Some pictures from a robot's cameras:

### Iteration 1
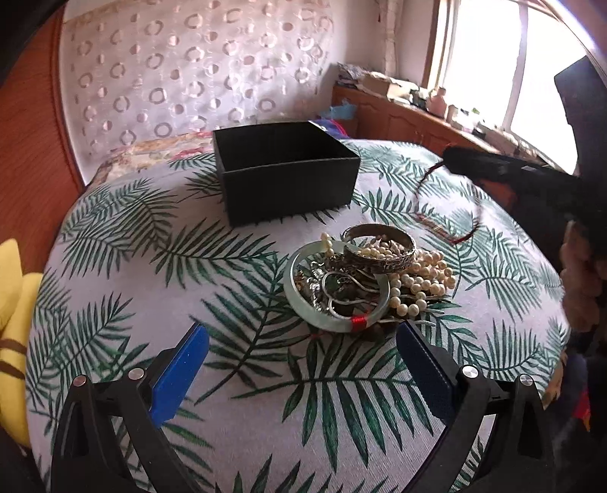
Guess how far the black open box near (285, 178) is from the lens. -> 18.5 centimeters.
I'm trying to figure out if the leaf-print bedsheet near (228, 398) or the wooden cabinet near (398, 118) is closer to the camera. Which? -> The leaf-print bedsheet.
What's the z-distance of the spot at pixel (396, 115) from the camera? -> 134.7 centimeters.
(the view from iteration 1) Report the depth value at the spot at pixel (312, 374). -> 12.7 centimeters.
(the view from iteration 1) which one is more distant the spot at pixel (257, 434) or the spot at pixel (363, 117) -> The spot at pixel (363, 117).

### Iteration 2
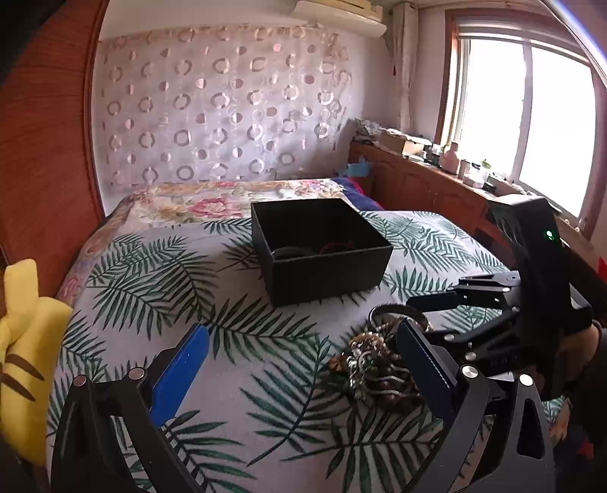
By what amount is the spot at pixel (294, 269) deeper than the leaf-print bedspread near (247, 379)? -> 4.0 centimeters.

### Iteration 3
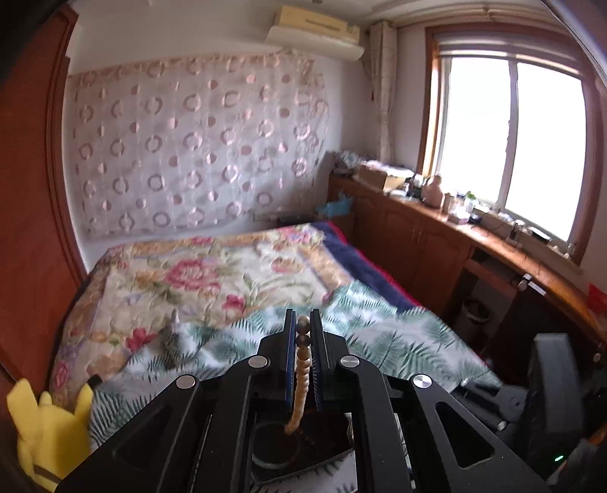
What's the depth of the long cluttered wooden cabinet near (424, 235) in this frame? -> 135.7 centimeters.
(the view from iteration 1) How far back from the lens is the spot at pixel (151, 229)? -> 19.7 centimeters.
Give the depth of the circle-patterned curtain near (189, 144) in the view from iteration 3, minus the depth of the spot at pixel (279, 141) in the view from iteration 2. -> -38.4 centimeters.
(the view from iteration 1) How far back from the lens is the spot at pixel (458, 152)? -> 10.5 centimeters.
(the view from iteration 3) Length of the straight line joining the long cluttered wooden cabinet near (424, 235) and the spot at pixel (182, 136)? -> 190.7 centimeters.
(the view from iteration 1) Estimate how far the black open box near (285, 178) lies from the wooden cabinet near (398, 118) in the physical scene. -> 163.0 centimeters.
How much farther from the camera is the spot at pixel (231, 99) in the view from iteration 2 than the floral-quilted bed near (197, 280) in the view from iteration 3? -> 58.7 centimeters.
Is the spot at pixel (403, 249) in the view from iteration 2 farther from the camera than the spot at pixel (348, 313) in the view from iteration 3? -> No.
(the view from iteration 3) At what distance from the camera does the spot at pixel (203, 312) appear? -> 78.6 centimeters.
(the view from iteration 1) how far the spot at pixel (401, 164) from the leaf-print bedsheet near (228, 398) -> 39.3 centimeters.
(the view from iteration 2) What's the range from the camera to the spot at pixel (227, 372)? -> 16.2 centimeters.
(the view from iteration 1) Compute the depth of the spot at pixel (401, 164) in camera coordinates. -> 34.5 centimeters.
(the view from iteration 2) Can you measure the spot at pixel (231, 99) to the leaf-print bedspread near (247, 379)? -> 205.0 centimeters.
